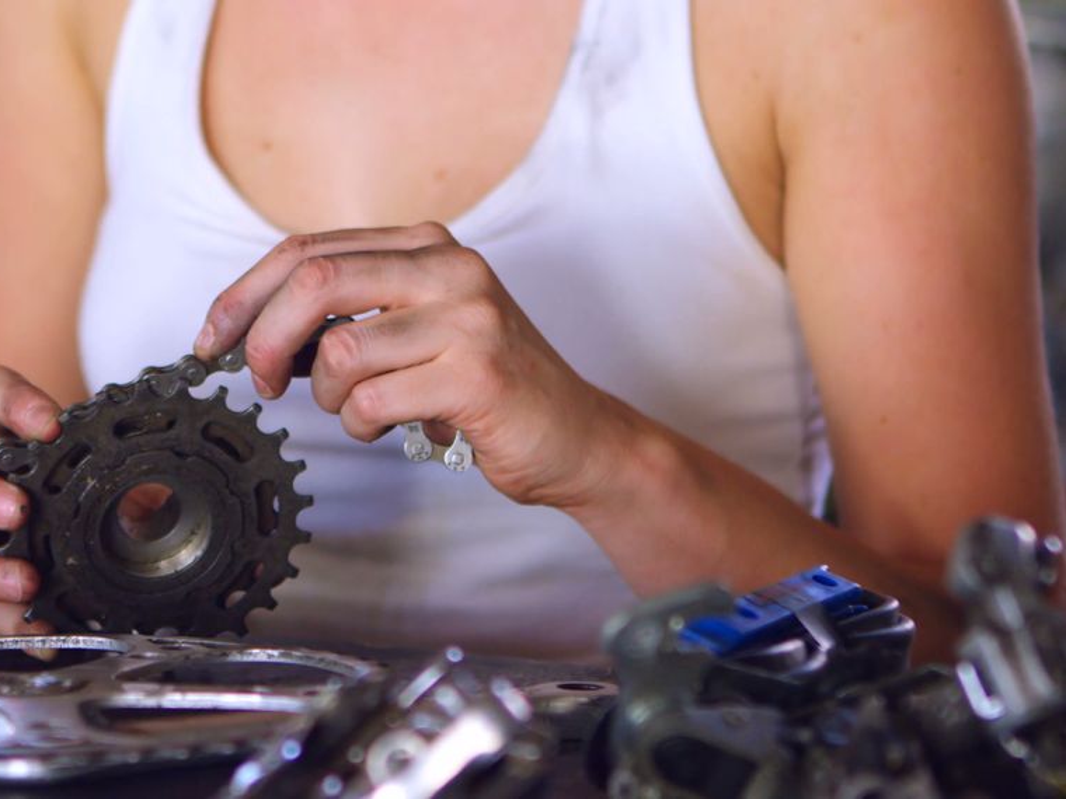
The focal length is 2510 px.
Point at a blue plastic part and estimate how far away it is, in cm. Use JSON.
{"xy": [772, 611], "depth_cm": 66.0}
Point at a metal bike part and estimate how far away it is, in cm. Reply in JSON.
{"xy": [16, 702], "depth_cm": 69.4}
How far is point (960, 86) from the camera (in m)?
0.926
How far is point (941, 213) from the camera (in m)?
0.920
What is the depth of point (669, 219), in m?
1.004
